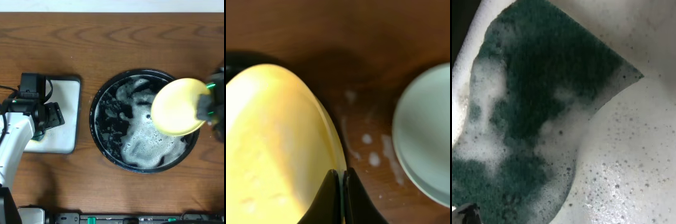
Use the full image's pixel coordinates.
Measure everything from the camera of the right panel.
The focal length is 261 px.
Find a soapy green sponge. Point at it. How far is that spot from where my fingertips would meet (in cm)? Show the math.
Where the fingertips would meet: pixel (580, 219), depth: about 9.5 cm
Soapy green sponge: pixel (526, 119), depth: about 13.8 cm
Forward = object depth - fingertip depth = 13.8 - 9.5 = 4.3 cm
Right of the fingertips: about -2.9 cm
Down from the fingertips: about -3.8 cm
Total distance = sqrt(forward^2 + right^2 + down^2) = sqrt(4.3^2 + (-2.9)^2 + (-3.8)^2) = 6.4 cm
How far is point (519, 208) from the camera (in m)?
0.144
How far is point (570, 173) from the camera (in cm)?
14.7
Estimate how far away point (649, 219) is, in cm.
17.0
